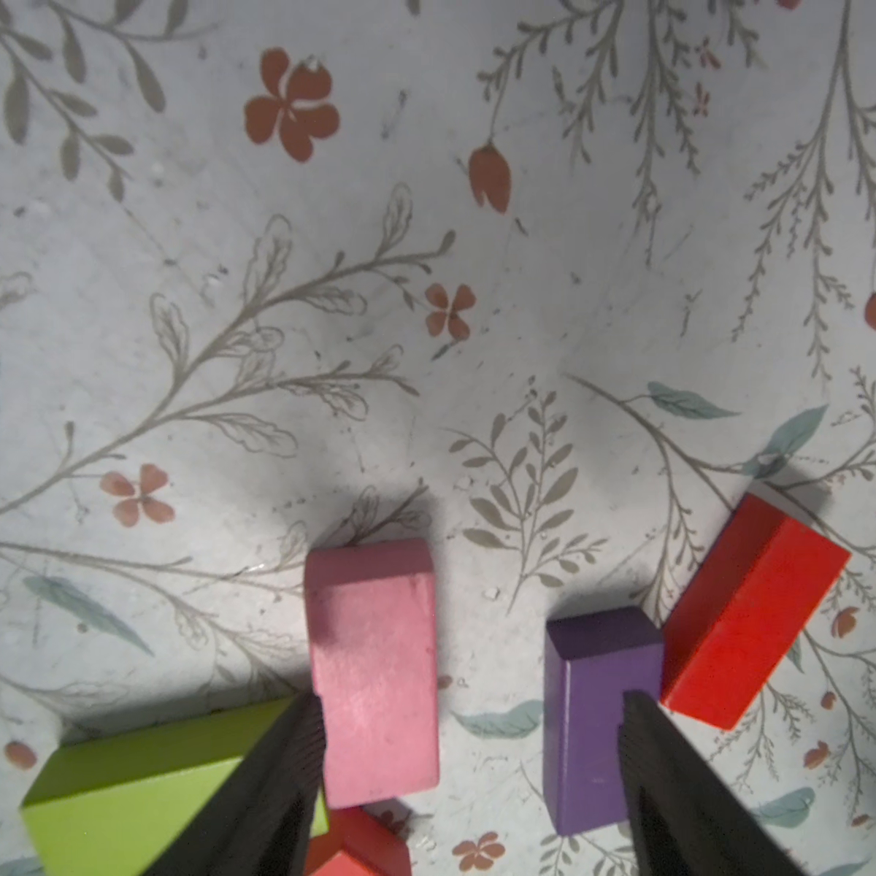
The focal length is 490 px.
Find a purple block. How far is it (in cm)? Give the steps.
Pixel: (594, 712)
Opposite edges: (601, 827), (605, 611)
Span in pixels = sqrt((605 - 601)^2 + (827 - 611)^2) = 216 px
Physical span ≈ 6.1 cm
Distance from the camera = focal length * physical span / span in pixels = 490 * 6.1 / 216 = 13.8 cm
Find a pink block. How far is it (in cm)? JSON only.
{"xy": [374, 676], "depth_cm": 11.0}
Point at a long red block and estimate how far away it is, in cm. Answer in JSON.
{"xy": [753, 614], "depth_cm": 13.3}
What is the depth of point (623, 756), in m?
0.09
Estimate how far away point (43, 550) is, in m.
0.10
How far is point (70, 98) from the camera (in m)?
0.08
